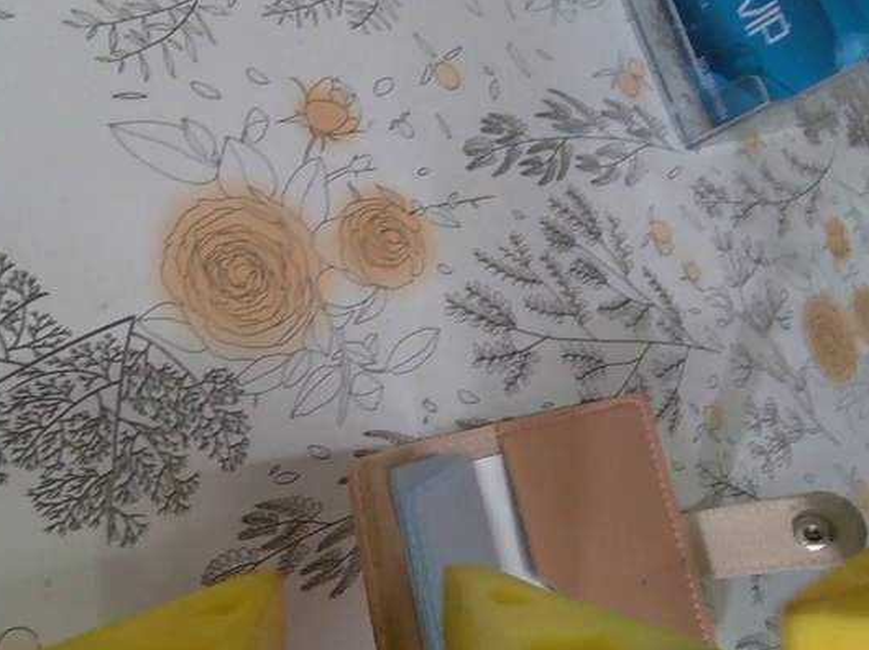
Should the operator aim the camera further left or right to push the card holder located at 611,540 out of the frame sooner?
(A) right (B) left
(B)
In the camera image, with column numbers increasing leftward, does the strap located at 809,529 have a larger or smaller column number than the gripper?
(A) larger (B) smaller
(B)
